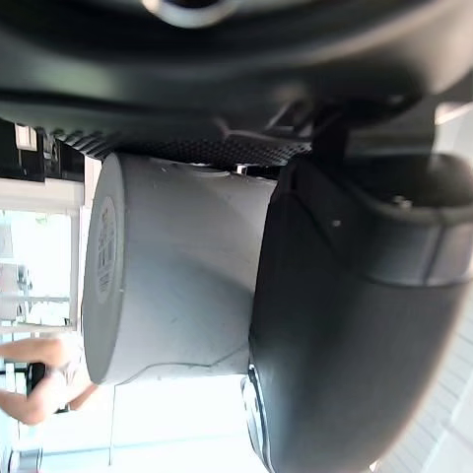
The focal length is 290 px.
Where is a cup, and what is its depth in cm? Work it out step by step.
Pixel: (176, 282)
Edge pixels: (154, 376), (188, 165)
Span in pixels = √((188 − 154)² + (376 − 165)²) = 214 px
Real span ≈ 5.3 cm
Depth = focal length × real span ÷ span in pixels = 290 × 5.3 ÷ 214 = 7.2 cm
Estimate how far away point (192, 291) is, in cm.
6.8
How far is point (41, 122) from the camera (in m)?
0.057
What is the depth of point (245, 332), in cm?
7.1
